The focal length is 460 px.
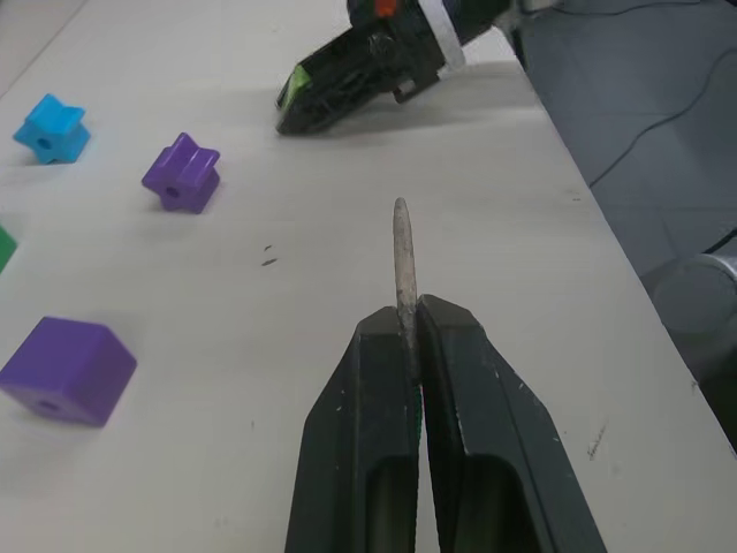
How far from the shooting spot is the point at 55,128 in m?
0.27

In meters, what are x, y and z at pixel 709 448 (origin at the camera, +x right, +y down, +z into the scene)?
(0.114, 0.058, 0.149)

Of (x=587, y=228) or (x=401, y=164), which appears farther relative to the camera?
(x=401, y=164)

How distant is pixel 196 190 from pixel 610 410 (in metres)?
0.21

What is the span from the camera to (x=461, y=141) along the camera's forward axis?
0.885 feet

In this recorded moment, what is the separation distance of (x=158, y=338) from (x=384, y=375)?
0.16 meters

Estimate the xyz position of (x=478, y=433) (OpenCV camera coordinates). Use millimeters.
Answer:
(15, 22, 62)

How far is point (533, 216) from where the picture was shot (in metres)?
0.23

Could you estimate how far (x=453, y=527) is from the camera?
0.221ft

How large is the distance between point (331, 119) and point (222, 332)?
5.83 inches

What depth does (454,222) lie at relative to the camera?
226mm

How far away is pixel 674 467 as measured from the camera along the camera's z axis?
5.77 inches

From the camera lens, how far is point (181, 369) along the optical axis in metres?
0.18

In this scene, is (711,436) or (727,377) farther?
(727,377)

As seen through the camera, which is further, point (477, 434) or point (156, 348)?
point (156, 348)

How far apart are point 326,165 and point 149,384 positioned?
0.489 ft

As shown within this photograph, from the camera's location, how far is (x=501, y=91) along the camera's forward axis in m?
0.30
